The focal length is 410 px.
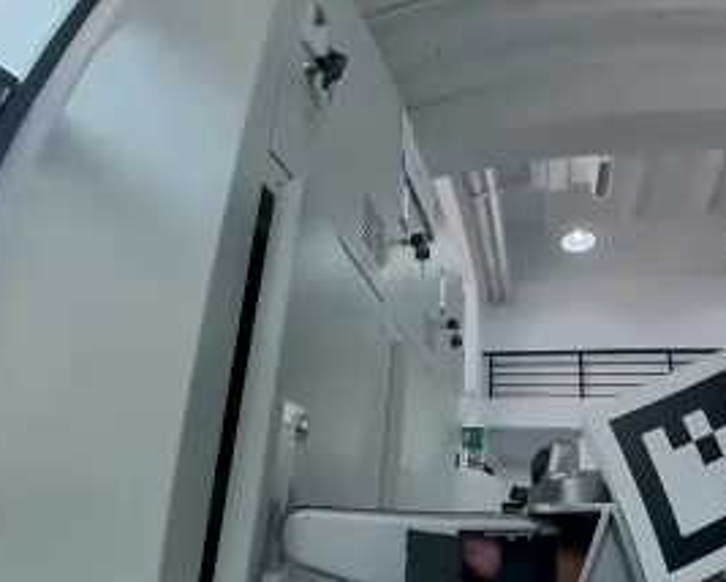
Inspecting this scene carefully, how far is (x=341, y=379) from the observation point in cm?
32.5

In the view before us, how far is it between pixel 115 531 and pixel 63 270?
239mm

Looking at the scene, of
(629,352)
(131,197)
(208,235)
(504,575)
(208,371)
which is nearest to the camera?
(504,575)

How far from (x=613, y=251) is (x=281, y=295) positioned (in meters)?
6.99

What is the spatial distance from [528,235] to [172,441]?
6758mm

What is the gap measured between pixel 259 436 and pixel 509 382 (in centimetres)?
698.0

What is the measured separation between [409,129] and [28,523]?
80.2cm

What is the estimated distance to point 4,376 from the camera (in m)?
0.28

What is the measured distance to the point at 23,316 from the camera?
0.30 m

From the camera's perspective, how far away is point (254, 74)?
29.4cm

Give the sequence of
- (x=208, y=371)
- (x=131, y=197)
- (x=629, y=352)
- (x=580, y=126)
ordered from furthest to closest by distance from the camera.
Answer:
1. (x=629, y=352)
2. (x=580, y=126)
3. (x=131, y=197)
4. (x=208, y=371)

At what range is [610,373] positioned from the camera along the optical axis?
6.11 metres

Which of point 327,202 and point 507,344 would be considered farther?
point 507,344

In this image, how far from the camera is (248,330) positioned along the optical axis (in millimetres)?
238

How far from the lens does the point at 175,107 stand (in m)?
0.33

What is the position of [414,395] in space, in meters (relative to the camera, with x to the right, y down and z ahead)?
(0.076, 0.143, 0.576)

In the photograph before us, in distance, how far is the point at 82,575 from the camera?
0.15 m

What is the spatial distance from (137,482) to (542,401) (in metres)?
6.95

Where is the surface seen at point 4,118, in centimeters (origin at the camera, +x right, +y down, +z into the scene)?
(-69.6, -41.6, 66.0)

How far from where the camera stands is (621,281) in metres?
6.36

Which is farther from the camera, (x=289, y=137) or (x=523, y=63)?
(x=523, y=63)

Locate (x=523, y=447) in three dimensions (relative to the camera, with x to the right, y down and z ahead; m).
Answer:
(2.581, 2.282, 6.141)

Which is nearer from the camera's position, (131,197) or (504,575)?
(504,575)
